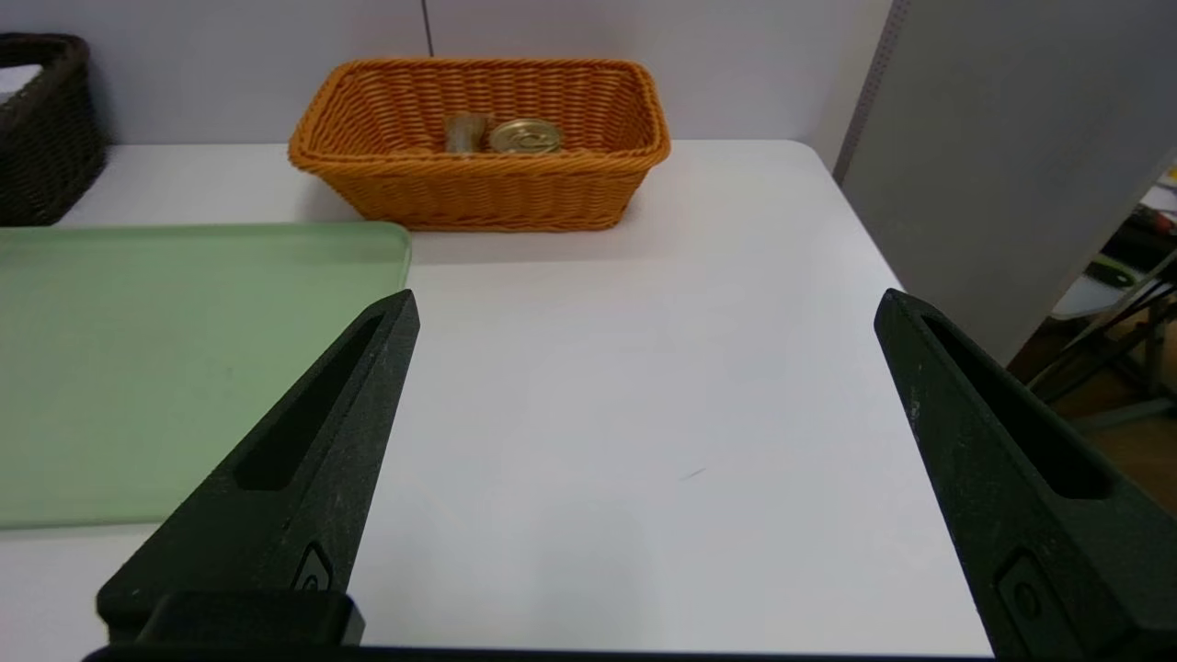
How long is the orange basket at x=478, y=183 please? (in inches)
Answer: 11 inches.
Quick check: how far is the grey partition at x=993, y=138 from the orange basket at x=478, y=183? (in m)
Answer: 0.69 metres.
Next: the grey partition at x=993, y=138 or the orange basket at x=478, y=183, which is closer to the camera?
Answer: The orange basket.
